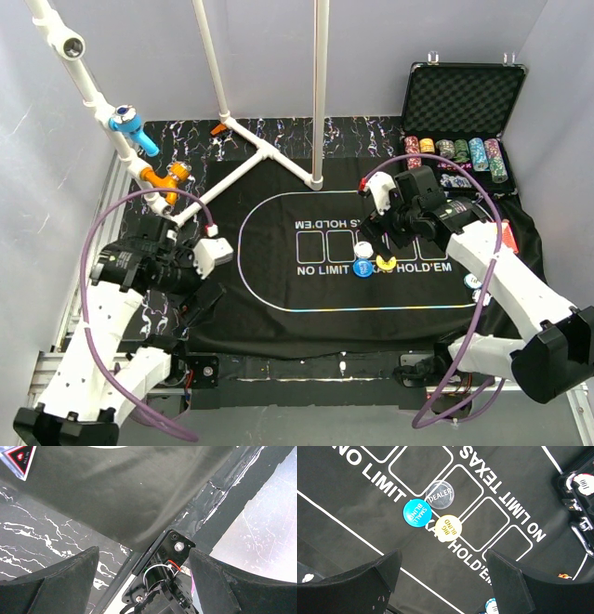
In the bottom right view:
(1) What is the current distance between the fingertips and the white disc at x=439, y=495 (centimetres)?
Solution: 14.5 cm
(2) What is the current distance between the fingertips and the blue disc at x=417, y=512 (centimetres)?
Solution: 14.0 cm
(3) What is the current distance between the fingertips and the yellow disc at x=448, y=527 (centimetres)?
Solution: 13.6 cm
